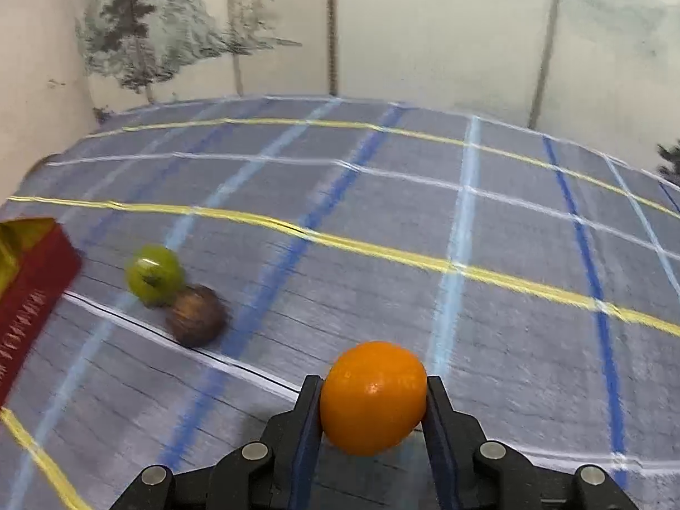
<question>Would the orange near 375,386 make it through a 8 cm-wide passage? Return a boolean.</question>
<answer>True</answer>
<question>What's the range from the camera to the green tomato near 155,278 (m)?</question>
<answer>Estimated at 0.172 m.</answer>
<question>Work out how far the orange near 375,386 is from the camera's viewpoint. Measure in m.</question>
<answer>About 0.099 m.</answer>
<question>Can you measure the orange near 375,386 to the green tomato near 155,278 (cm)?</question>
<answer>Straight line: 15.2 cm.</answer>
